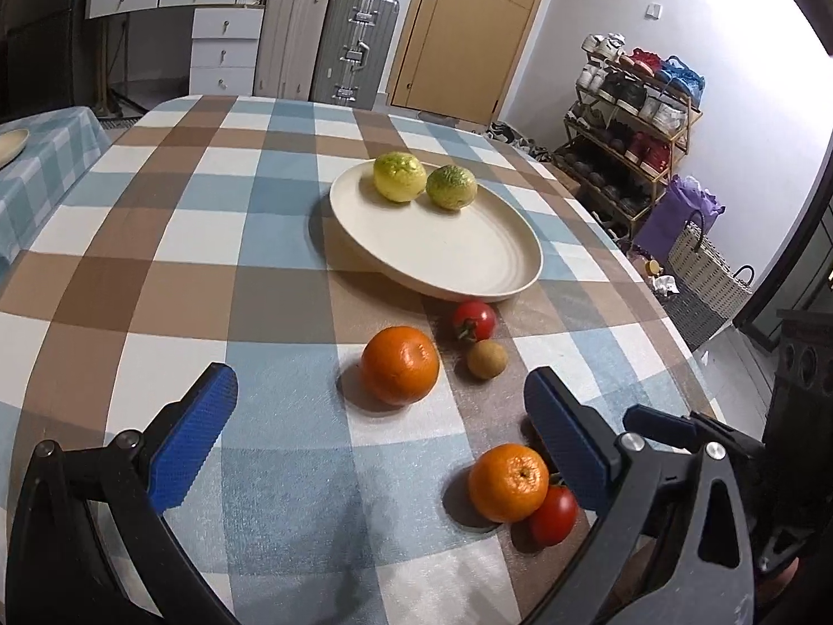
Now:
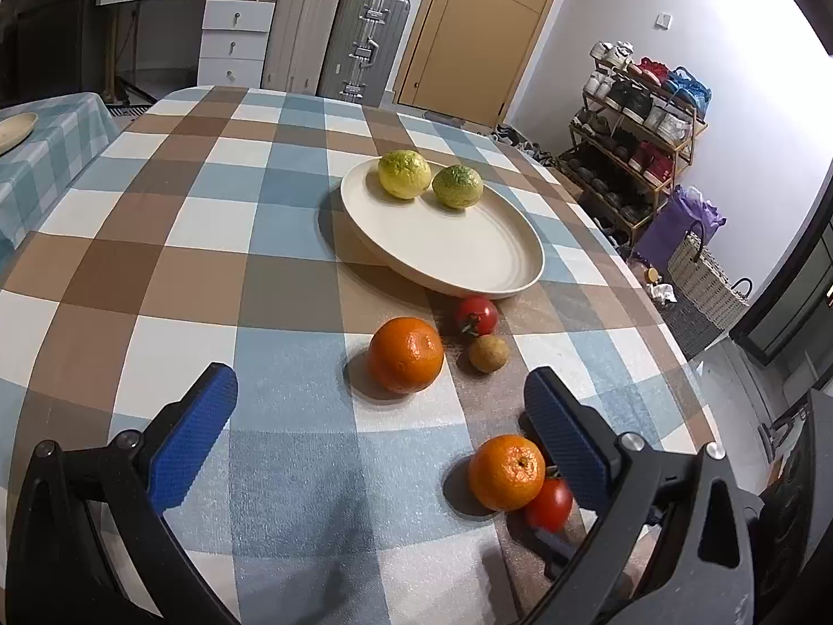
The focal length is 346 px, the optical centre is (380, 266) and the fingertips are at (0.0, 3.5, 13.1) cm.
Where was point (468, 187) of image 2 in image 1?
[462, 187]
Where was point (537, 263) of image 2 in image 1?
[535, 263]
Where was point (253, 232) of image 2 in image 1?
[242, 243]
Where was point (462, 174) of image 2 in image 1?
[454, 174]
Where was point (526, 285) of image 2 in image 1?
[524, 286]
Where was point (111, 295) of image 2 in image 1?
[101, 313]
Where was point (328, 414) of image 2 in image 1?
[321, 429]
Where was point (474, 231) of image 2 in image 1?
[469, 233]
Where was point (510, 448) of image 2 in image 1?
[511, 459]
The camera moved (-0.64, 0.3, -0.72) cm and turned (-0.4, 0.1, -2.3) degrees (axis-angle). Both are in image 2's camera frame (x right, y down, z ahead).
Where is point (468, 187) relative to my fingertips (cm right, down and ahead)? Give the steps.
Match in image 1: (462, 187)
Lens distortion: small
Without the rotation = (462, 187) rotated by (0.4, -0.1, 2.3) degrees = (465, 188)
Disparity in x = 465 − 468 = -3 px, too small to triangulate
Estimated depth ≈ 34.0 cm
Right of the camera ≈ 9.1 cm
Down from the camera ≈ -8.2 cm
Offset = (right, down, depth) − fingertips = (9.1, -8.2, 34.0) − (0.0, 3.5, 13.1) = (9.1, -11.7, 20.9) cm
Would closing now pinch that exact spot? no
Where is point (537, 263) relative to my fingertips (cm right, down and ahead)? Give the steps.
Match in image 1: (535, 263)
Lens distortion: small
Without the rotation = (535, 263) rotated by (0.4, -0.1, 2.3) degrees = (534, 267)
Disparity in y = 267 − 263 = 4 px, too small to triangulate
Estimated depth ≈ 30.4 cm
Right of the camera ≈ 14.9 cm
Down from the camera ≈ -0.3 cm
Offset = (right, down, depth) − fingertips = (14.9, -0.3, 30.4) − (0.0, 3.5, 13.1) = (14.9, -3.8, 17.3) cm
Would closing now pinch that exact spot? no
